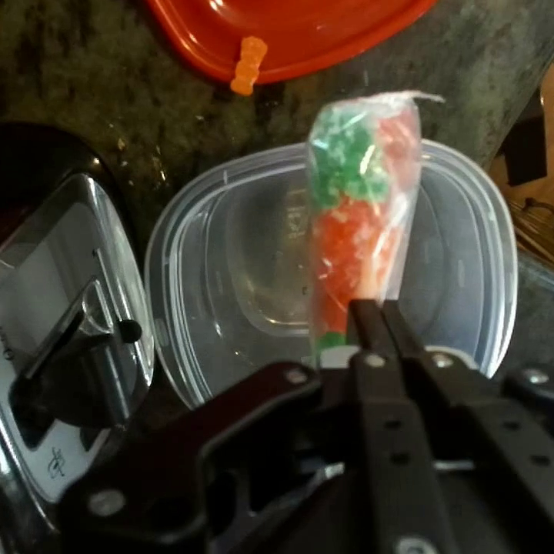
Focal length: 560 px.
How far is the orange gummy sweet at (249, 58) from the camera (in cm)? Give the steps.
Physical size ≈ 3.0 cm
Edge pixels: (238, 93), (257, 37)
Size in pixels = √((257 - 238)² + (93 - 37)²) = 59 px
Distance = focal length × physical size / size in pixels = 560 × 3.0 / 59 = 28.5 cm
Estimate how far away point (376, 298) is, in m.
0.17
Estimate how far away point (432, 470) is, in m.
0.09
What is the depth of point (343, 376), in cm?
12.7
